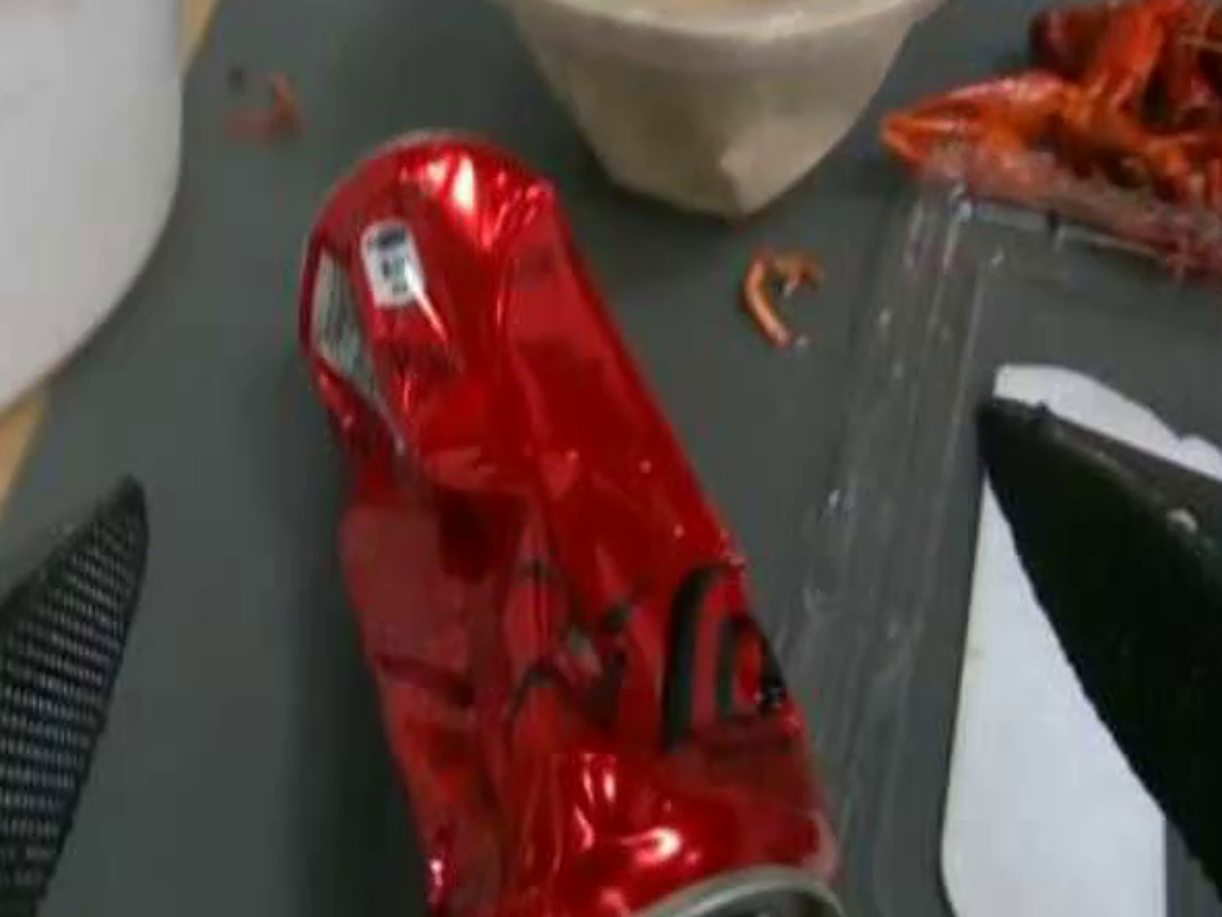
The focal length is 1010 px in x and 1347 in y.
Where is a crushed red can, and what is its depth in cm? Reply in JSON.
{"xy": [548, 602], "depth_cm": 14.8}
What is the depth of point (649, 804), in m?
0.12
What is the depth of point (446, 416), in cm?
17.8
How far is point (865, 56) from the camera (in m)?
0.25
